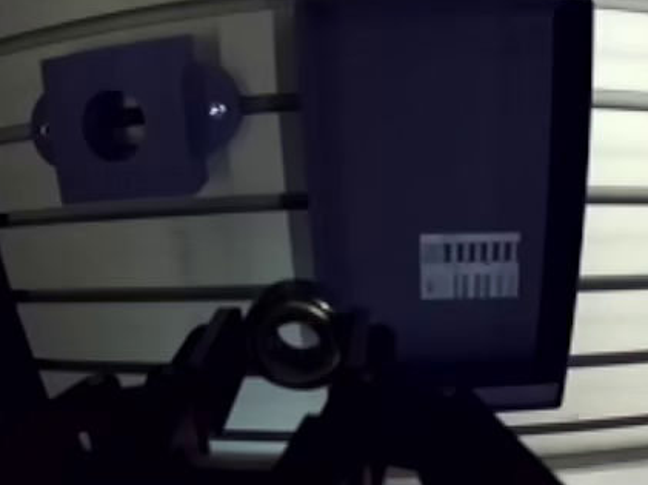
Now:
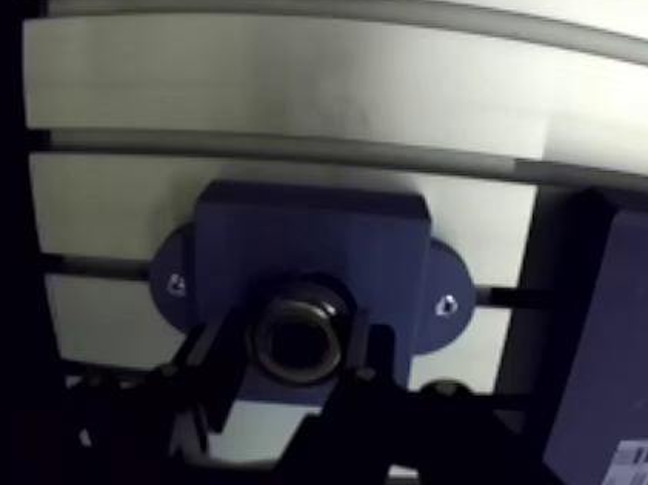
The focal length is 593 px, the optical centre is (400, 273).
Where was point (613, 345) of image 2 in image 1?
[374, 132]
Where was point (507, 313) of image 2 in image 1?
[276, 119]
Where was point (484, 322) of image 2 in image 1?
[259, 129]
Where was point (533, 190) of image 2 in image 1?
[271, 12]
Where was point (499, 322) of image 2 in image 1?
[272, 128]
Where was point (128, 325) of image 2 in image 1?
[28, 175]
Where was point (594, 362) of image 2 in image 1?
[362, 150]
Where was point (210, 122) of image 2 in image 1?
[60, 17]
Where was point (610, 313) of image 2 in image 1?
[360, 101]
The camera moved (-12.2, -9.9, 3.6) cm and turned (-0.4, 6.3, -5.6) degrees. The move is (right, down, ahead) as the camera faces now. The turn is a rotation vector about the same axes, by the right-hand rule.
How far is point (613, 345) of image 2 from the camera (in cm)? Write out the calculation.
In image 1: (374, 132)
Lens distortion: too large to triangulate
Depth by eye ~ 23.0 cm
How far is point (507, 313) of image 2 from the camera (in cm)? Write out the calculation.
In image 1: (276, 119)
Lens distortion: small
Without the rotation = (276, 119) rotated by (0.4, -6.3, 5.6) degrees = (222, 95)
Disparity in x = 222 - 507 = -285 px
Pixels from centre = 222 - 400 = -178 px
Depth = (focal length * move right - pixels from centre * move ahead) / disparity = (593 * (-12.2) - (-178) * 3.6) / (-285) = (-7234.6 - (-640.8)) / (-285) = -6593.8 / (-285) = 23.1 cm
